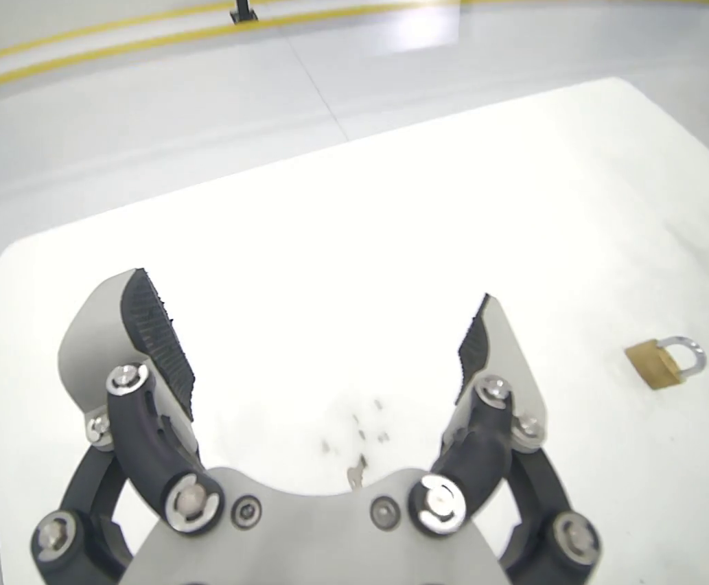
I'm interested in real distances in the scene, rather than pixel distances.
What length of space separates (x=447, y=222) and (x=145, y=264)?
34.0cm

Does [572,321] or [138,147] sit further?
[138,147]

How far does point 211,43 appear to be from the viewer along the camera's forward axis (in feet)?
5.029

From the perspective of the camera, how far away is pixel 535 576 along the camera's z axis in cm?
6.7

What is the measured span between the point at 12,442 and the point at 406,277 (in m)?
0.391

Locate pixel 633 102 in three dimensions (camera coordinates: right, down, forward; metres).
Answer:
(0.468, -0.316, 0.543)

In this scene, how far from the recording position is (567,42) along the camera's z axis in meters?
1.898

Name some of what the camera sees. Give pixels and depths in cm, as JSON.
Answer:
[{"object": "lock", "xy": [664, 362], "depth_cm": 30.8}, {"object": "key", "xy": [357, 472], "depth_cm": 26.7}, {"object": "table", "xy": [390, 191], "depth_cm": 40.4}]

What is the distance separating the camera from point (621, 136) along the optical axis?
0.497 metres

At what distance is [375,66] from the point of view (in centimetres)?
157.6

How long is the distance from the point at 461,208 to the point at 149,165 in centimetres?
127.7

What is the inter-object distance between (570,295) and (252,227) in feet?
1.160

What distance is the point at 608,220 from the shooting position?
420 mm

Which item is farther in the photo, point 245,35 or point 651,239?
point 245,35

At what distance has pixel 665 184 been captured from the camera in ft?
1.512

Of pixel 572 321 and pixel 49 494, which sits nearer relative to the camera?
pixel 49 494

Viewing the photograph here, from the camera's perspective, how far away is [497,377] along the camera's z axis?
0.309ft

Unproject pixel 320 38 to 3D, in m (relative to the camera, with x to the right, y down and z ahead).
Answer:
(-0.174, -1.336, 1.634)
